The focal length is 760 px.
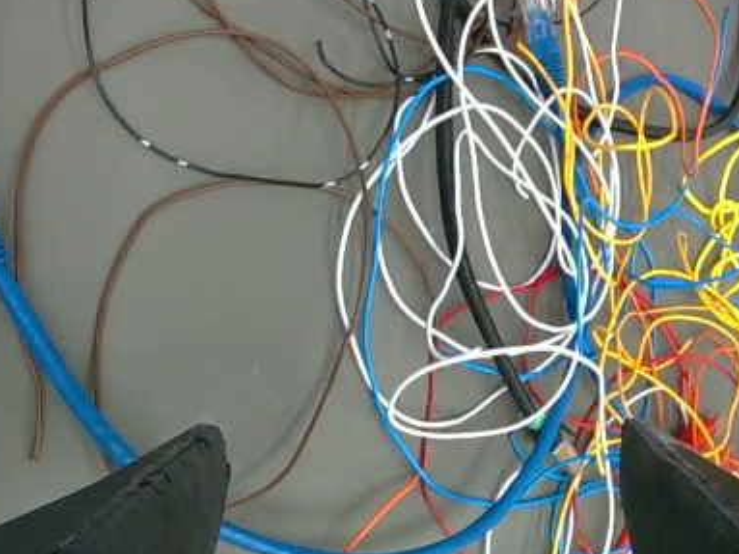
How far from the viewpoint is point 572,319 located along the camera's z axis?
12.94 inches

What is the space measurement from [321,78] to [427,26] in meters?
0.050

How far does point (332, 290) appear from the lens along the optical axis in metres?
0.277

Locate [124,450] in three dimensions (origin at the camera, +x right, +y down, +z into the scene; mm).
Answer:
(-71, 50, 218)

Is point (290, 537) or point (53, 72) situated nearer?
point (53, 72)

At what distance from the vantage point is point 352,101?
0.951 ft

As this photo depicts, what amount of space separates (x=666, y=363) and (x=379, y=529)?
7.33 inches

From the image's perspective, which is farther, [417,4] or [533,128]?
[533,128]

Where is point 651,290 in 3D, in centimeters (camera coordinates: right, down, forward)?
(14.5, 0.7, 38.0)

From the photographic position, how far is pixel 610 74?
37.6 centimetres

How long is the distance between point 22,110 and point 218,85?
0.206ft

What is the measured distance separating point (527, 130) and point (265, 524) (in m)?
0.188

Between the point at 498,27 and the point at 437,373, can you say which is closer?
the point at 437,373

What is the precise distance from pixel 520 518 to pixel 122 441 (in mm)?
177

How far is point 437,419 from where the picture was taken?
29.6cm

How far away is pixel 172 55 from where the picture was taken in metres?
0.253

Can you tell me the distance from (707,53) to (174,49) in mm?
316

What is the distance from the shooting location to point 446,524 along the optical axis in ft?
0.957

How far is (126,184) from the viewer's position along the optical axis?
24.0 cm

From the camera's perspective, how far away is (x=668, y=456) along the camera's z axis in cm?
11.5

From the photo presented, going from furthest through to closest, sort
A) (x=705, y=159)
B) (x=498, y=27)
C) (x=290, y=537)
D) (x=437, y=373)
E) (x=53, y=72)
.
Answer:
1. (x=705, y=159)
2. (x=498, y=27)
3. (x=437, y=373)
4. (x=290, y=537)
5. (x=53, y=72)

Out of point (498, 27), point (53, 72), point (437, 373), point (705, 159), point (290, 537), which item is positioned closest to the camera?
point (53, 72)

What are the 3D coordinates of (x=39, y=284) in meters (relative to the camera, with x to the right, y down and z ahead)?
(-0.095, 0.003, 0.223)
